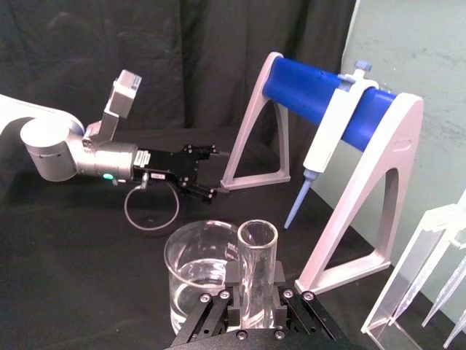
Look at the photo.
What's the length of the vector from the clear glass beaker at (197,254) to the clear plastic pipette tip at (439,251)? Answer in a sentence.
Going straight from the clear glass beaker at (197,254) to the clear plastic pipette tip at (439,251) covers 25.2 cm.

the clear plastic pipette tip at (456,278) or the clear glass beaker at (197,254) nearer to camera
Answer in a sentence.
Depth-wise, of the clear plastic pipette tip at (456,278) and the clear glass beaker at (197,254), the nearer is the clear plastic pipette tip.

